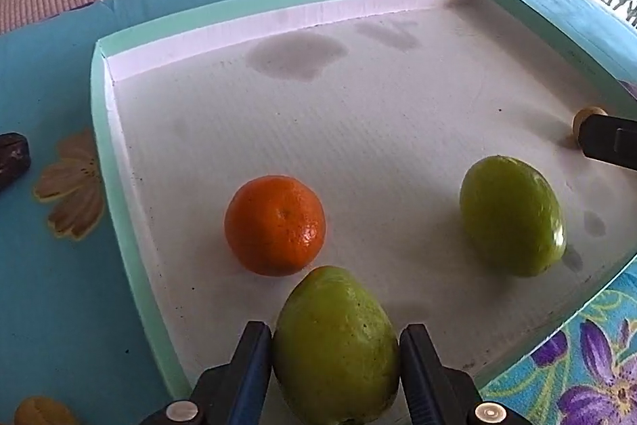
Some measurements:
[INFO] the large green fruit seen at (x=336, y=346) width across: 35 millimeters
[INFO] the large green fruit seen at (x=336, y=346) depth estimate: 104 millimeters
